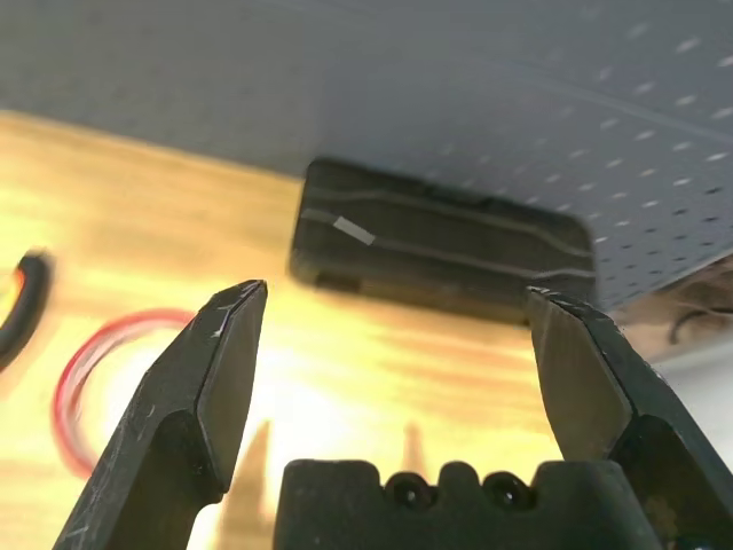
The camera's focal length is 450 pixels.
Q: The spot at (x=653, y=182) — depth (inches)? Round it.
A: 12
Q: How far away does the black box at (x=441, y=241) sit from the point where this was shot (inches)? Round it.
A: 11
Q: The spot at (x=654, y=197) is how far from the camera (inches)? Round it.
A: 12
Q: Please tell me whether the spot at (x=249, y=273) or the spot at (x=88, y=366) is farther from the camera.
A: spot at (x=249, y=273)
Q: Range to the spot at (x=30, y=162) (inches)? Round it.
A: 11
Q: am i right that the spot at (x=635, y=165) is further from camera than the spot at (x=435, y=28)
(Y/N)
A: Y
Q: Quick check: how far is the black box at (x=441, y=241) from the spot at (x=654, y=197) (inches)? Round it.
A: 6
